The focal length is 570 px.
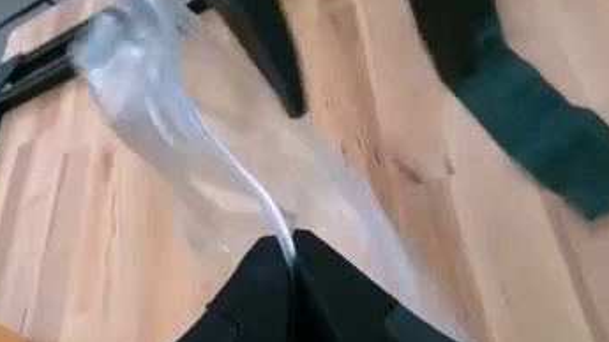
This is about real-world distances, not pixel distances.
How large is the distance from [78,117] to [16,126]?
0.122m

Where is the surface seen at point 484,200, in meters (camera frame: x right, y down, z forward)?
(0.113, 0.019, 0.380)

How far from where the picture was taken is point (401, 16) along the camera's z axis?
0.493 m

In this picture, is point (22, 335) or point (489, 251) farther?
point (22, 335)

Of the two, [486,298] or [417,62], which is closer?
[486,298]

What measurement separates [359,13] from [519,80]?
16.4cm

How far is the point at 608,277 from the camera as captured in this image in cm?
32.9

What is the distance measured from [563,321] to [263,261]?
285mm

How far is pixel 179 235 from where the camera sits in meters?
0.481

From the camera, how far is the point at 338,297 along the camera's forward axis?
79mm

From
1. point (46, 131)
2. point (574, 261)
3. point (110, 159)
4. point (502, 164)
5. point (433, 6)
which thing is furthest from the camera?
point (46, 131)

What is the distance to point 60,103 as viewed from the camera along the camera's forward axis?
66.9 cm

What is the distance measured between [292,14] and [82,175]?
0.273m

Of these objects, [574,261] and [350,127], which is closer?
[574,261]

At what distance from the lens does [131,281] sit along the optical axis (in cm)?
47.6

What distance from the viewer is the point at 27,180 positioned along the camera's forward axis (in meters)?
0.621

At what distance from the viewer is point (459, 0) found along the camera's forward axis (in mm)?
148

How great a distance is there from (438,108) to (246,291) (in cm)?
37.3

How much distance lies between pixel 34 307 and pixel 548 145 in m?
0.452

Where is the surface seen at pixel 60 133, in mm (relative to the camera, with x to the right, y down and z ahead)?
(-285, -44, 639)

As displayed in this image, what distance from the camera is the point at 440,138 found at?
16.43 inches

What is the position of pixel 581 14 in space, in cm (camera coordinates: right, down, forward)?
(18.9, -10.8, 41.8)

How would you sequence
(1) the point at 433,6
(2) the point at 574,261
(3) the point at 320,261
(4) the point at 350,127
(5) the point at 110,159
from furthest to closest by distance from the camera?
(5) the point at 110,159, (4) the point at 350,127, (2) the point at 574,261, (1) the point at 433,6, (3) the point at 320,261
